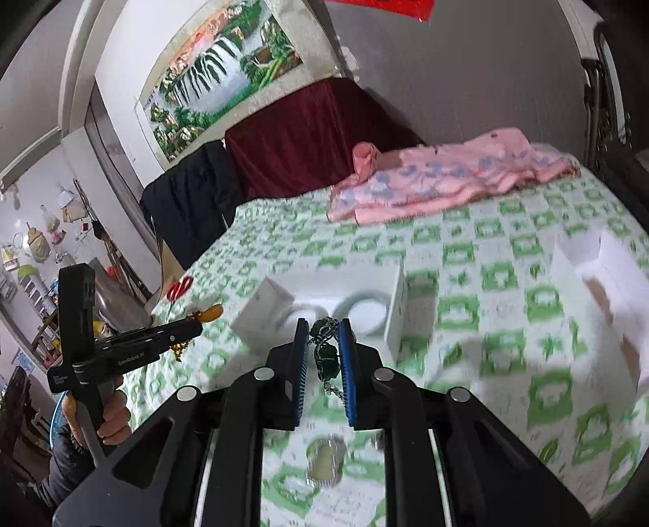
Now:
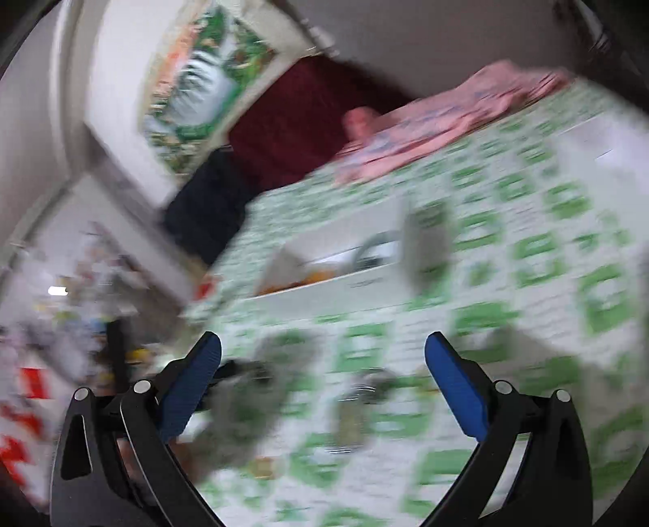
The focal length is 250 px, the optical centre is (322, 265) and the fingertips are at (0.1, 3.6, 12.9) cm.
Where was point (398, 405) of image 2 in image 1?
[365, 452]
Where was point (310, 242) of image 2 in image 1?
[300, 282]
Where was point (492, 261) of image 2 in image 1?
[464, 347]
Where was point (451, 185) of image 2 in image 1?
[441, 257]
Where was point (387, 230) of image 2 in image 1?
[376, 290]
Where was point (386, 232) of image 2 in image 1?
[375, 291]
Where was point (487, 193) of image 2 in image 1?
[474, 276]
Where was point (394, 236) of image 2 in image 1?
[383, 299]
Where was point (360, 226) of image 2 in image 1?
[352, 281]
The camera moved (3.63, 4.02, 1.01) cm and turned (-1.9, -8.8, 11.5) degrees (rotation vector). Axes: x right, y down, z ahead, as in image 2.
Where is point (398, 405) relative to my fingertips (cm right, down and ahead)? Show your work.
Match in image 1: (365, 452)
Lens distortion: too large to triangulate
Depth by eye ≈ 13.6 cm
Right of the camera ≈ 4.9 cm
Down from the camera ≈ 8.9 cm
From the fingertips = (right, down, depth) - fingertips = (4.9, 8.9, 13.6) - (0.1, 3.6, 12.9) = (4.8, 5.3, 0.7) cm
Between the fingers? no
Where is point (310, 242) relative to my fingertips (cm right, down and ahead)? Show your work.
Match in image 1: (300, 282)
Lens distortion: small
Corrected for the turn = (300, 282) rotated by (1.9, 8.8, -11.5) degrees = (341, 274)
Shift in y = 274 - 242 = 32 px
Pixels from centre = 274 - 265 = 9 px
Depth = (focal length * move down - pixels from centre * move ahead) / shift = (250 * 4.02 - 9 * 1.01) / 32 = (1005 - 9.09) / 32 = 995.91 / 32 = 31.1 cm
Right of the camera = (x - centre x) * depth / focal length = (310 - 322) * 31.1 / 250 = -1.5 cm
Down from the camera = (y - centre y) * depth / focal length = (242 - 265) * 31.1 / 250 = -2.9 cm
From the fingertips = (right, down, depth) - fingertips = (-1.5, -2.9, 31.1) - (0.1, 3.6, 12.9) = (-1.6, -6.5, 18.2) cm
Between the fingers? no
